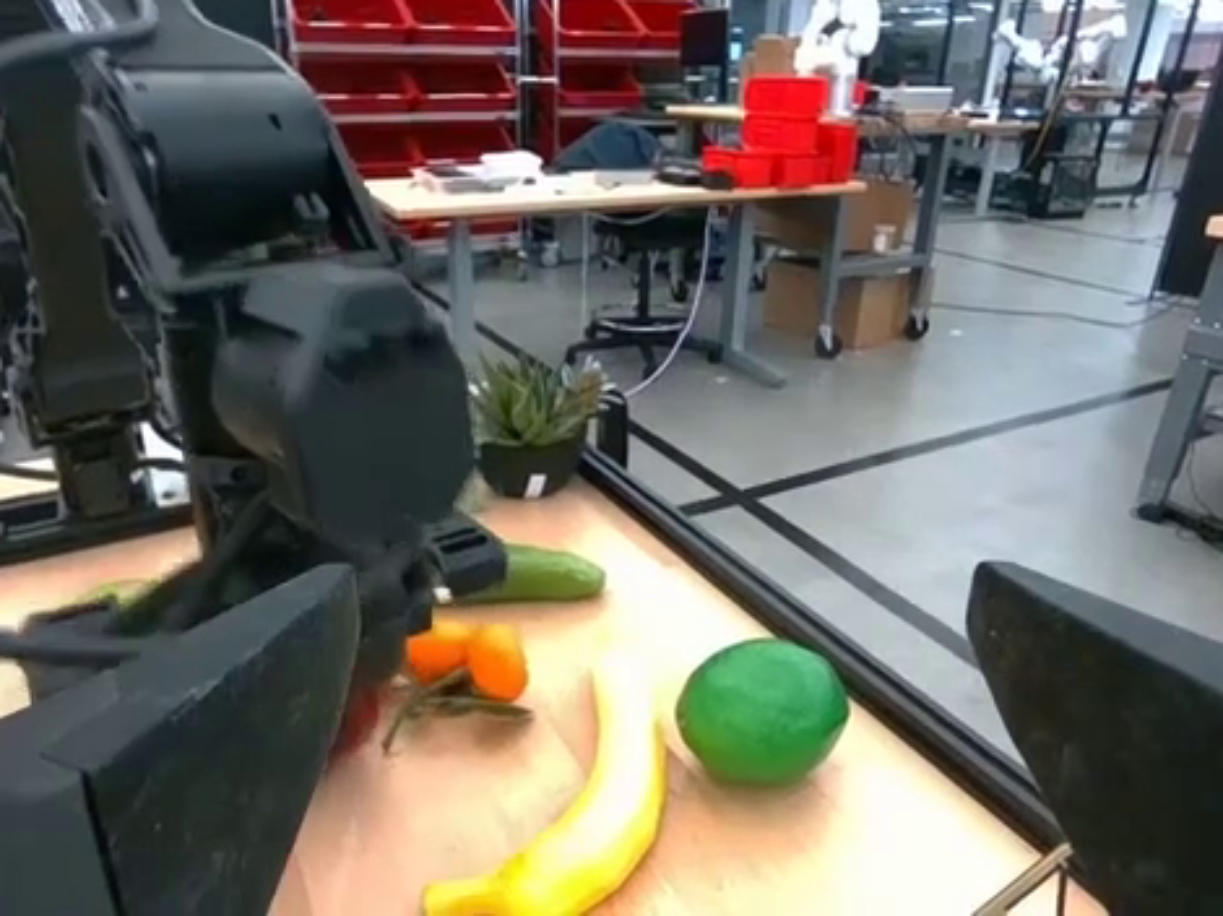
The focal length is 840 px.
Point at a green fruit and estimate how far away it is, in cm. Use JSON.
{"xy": [761, 706], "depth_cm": 39.2}
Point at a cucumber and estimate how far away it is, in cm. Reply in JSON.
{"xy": [552, 576], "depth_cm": 54.8}
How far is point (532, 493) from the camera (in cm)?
67.5
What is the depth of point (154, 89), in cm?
25.3
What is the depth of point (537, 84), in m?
4.494
